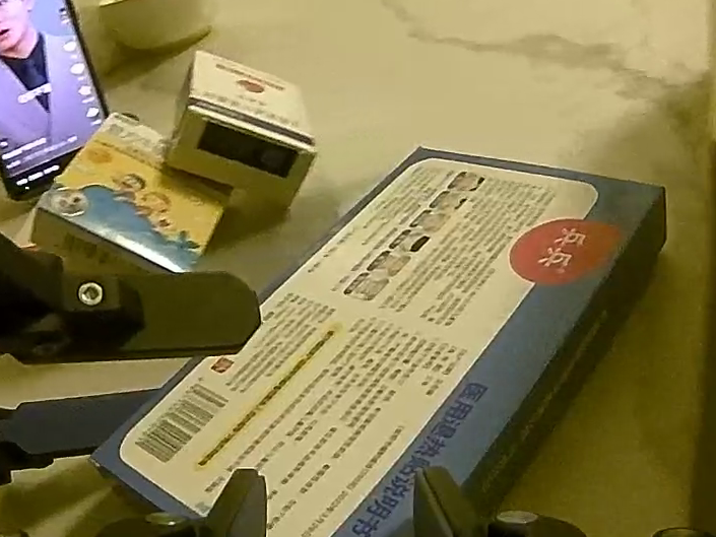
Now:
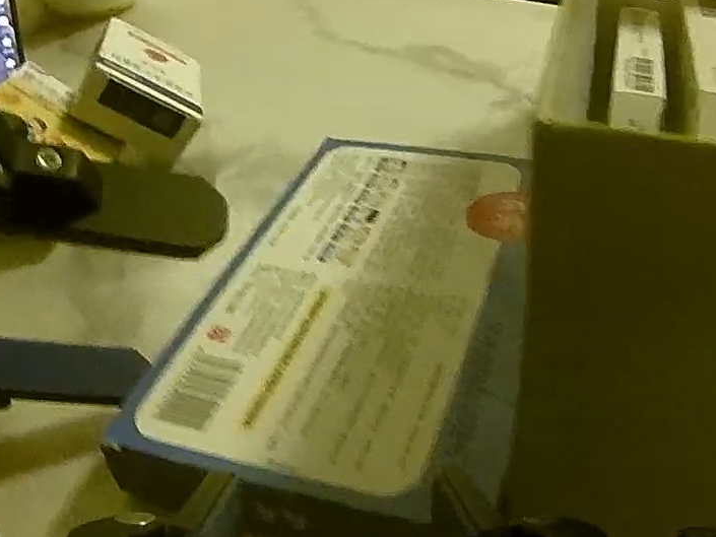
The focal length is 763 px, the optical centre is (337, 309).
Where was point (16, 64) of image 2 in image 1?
[100, 114]
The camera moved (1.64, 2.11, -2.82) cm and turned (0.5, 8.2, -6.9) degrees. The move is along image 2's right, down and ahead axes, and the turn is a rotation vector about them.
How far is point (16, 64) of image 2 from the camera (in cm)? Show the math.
Same point in image 1: (100, 114)
Lens distortion: too large to triangulate
Depth: about 42.2 cm
